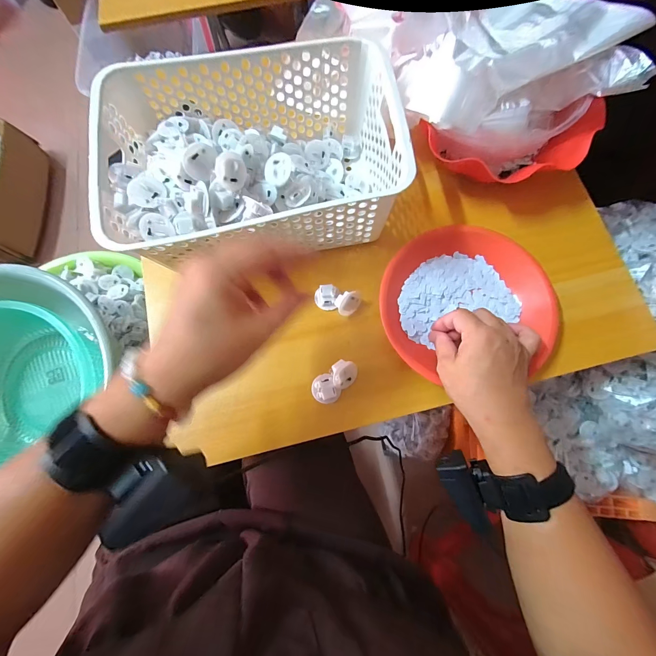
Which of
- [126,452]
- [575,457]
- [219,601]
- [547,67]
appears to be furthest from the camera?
[575,457]

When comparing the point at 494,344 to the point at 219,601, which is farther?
the point at 494,344

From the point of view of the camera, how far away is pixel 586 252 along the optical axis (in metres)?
0.399

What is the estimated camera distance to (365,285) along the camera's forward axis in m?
0.392

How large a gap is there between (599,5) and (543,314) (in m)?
0.321

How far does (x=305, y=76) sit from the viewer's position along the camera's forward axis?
1.206ft

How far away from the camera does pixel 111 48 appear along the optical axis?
3.619 feet

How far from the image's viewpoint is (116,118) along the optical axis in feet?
1.103

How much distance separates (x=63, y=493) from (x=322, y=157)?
1.357 ft

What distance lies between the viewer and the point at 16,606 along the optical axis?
0.622ft

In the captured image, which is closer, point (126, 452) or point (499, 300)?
point (126, 452)

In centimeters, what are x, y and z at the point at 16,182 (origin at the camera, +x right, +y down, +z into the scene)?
(-94.3, -44.1, 95.1)

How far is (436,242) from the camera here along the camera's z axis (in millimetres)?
380

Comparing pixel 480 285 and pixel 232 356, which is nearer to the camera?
pixel 232 356

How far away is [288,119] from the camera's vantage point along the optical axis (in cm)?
40.8

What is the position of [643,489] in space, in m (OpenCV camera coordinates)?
(0.554, 0.284, 0.552)

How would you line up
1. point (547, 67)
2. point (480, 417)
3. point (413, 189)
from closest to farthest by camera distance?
point (480, 417), point (547, 67), point (413, 189)

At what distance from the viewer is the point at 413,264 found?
383 mm

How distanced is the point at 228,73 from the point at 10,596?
47.0cm

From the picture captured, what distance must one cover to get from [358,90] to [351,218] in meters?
0.186

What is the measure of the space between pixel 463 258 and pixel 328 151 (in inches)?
8.77

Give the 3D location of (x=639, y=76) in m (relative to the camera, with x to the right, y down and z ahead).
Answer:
(0.304, -0.245, 0.307)

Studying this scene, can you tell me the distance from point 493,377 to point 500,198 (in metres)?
0.267
